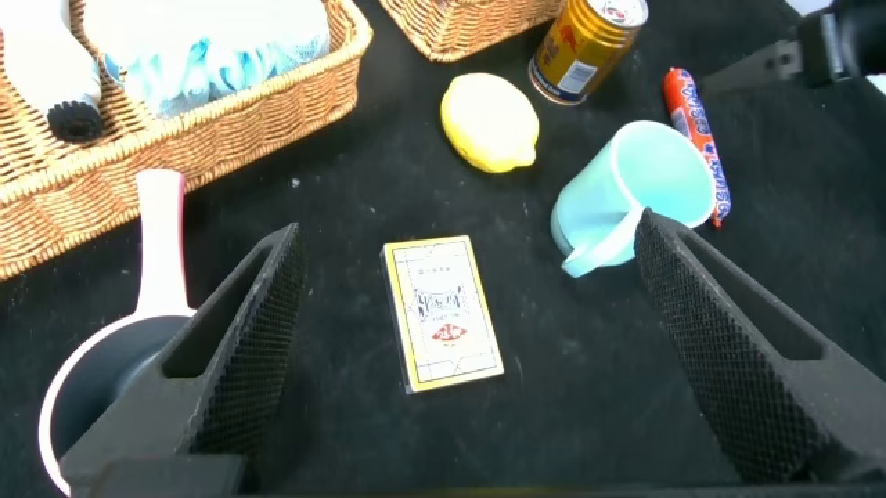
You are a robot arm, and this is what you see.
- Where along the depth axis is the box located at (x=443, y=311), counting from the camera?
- 29.1 cm
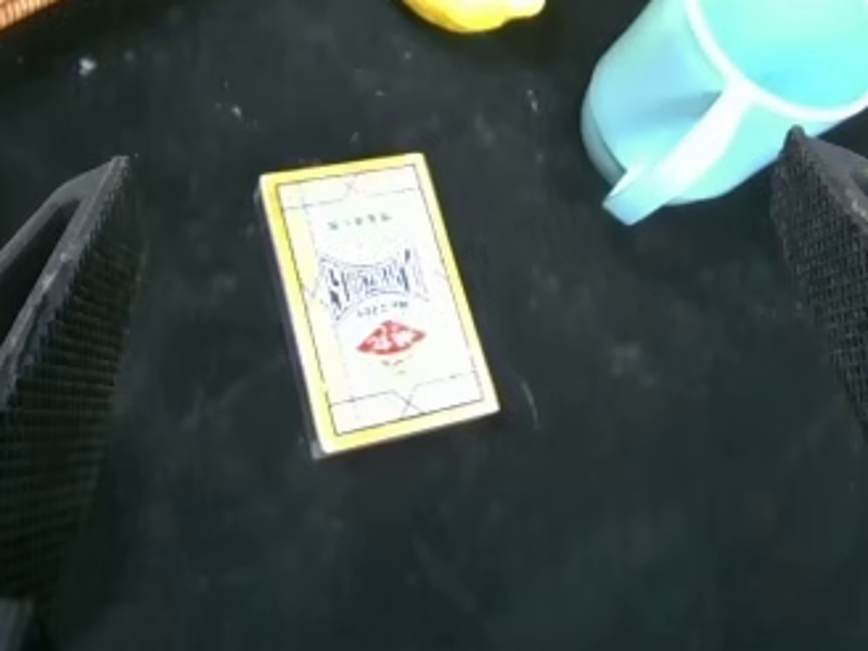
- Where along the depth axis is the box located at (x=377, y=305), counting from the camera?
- 28.9 cm
